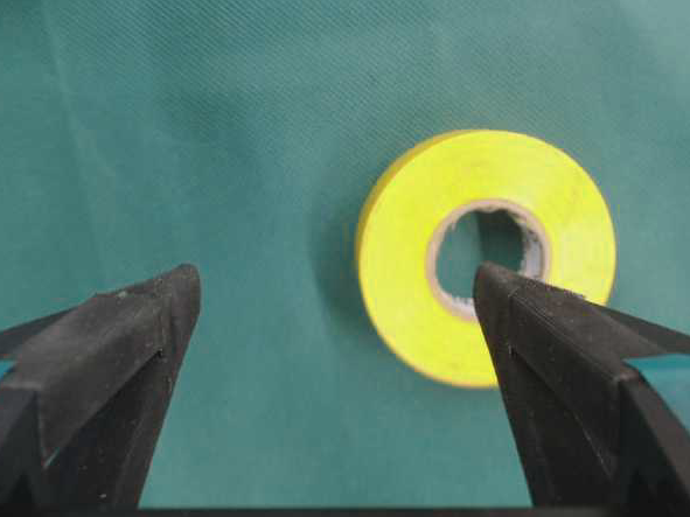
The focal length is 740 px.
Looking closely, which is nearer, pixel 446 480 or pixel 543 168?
pixel 543 168

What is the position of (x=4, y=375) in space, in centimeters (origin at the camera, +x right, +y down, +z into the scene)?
(-4.5, 1.6, 9.8)

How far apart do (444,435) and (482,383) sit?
0.03 meters

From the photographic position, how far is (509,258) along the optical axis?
0.24 m

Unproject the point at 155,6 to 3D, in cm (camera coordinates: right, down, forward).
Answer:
(-5.5, -7.4, 21.6)

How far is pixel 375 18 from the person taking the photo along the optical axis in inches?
8.73

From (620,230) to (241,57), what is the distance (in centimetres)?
13.1

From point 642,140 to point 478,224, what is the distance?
0.06 m

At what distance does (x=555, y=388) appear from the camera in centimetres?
11.9

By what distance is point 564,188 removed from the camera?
0.707 ft

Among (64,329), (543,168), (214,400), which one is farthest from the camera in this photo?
(214,400)

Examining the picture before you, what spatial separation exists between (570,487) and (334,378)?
123 millimetres

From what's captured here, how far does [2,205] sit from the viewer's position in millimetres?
222

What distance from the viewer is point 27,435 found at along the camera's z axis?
3.56 inches

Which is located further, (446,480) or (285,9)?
(446,480)

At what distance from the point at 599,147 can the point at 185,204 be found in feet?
0.43

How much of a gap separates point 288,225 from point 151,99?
56 mm

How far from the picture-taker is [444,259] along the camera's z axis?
0.772ft

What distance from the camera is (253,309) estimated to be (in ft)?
0.77

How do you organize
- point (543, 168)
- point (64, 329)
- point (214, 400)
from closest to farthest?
point (64, 329), point (543, 168), point (214, 400)

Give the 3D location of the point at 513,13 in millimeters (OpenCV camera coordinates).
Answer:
(51, -74, 225)

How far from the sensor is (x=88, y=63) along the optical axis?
217 millimetres
